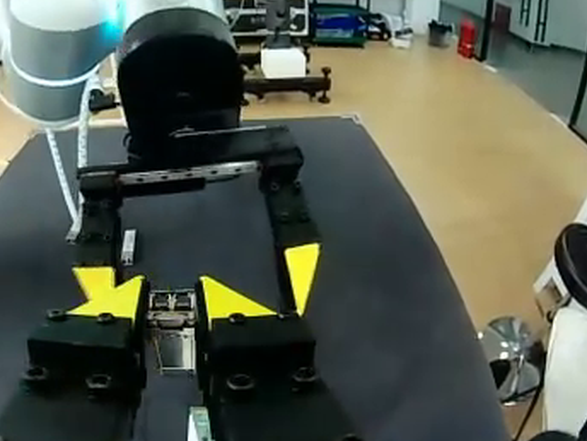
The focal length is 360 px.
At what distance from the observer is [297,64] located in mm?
2297

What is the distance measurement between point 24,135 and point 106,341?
2634 millimetres

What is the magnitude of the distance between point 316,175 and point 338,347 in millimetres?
284

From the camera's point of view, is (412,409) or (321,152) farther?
(321,152)

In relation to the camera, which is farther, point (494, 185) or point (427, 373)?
point (494, 185)

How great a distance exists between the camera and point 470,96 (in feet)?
9.173

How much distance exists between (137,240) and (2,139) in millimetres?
2392

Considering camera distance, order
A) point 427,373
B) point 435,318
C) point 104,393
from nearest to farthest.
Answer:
point 104,393
point 427,373
point 435,318

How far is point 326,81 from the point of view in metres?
2.287

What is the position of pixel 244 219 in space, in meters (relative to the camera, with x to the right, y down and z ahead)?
(-0.064, -0.001, 0.473)

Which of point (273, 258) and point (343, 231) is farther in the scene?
point (343, 231)

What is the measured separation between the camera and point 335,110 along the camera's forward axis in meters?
2.420

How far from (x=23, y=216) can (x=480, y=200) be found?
1977mm

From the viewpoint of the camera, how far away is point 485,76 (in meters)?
3.262

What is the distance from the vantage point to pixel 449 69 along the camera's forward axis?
326.5 cm

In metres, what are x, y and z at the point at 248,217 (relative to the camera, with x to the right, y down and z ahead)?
(-0.060, -0.004, 0.476)

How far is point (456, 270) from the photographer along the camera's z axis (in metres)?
1.446

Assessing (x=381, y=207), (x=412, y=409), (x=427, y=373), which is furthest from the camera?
(x=381, y=207)

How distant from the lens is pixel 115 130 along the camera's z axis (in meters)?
0.607

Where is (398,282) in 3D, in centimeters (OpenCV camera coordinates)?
(12.7, 7.6, 41.4)

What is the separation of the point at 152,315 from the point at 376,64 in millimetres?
3528

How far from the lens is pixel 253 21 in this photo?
3058 mm

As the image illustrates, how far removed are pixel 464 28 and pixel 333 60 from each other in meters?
1.939
